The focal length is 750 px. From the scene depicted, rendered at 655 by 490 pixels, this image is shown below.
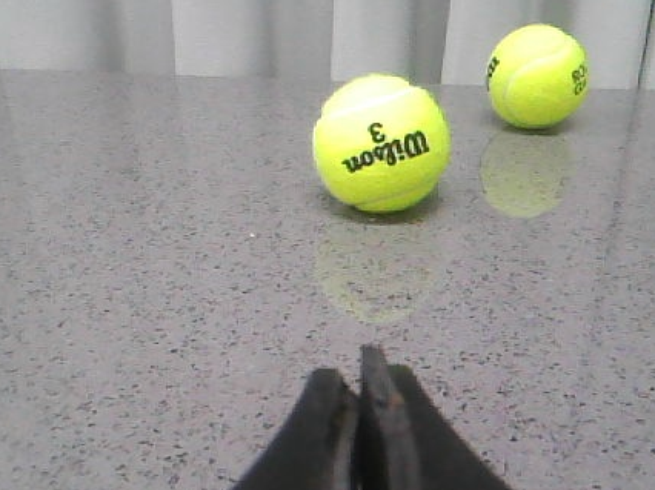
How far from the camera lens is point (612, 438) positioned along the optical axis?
0.230 meters

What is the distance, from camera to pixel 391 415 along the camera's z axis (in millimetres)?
100

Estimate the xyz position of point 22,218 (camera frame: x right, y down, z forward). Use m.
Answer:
(-0.159, -0.014, 0.402)

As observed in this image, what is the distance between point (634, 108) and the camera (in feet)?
1.892

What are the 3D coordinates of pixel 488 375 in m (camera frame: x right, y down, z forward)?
(0.056, 0.046, 0.263)

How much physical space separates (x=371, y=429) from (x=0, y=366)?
212 mm

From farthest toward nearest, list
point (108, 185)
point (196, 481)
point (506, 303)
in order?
1. point (108, 185)
2. point (506, 303)
3. point (196, 481)

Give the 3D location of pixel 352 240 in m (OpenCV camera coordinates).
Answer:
(0.012, -0.002, 0.367)

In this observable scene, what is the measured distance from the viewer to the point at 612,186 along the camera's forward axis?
42.6 cm

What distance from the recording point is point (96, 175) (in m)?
0.460

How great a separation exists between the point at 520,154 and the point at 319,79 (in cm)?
24.4

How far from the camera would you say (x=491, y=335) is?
0.286 meters

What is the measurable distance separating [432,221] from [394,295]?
3.18 inches

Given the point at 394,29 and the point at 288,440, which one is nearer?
the point at 288,440

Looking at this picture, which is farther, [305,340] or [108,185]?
[108,185]

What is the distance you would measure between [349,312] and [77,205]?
0.191 m

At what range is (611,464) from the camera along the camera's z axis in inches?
8.66

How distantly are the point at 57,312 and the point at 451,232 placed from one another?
0.607 feet

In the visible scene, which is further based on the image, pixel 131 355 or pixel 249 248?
pixel 249 248

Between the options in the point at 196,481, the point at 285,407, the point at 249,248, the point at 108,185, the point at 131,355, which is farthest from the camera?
the point at 108,185

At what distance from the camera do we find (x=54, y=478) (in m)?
0.224

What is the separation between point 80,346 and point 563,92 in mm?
348

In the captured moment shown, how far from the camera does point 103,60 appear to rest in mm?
693
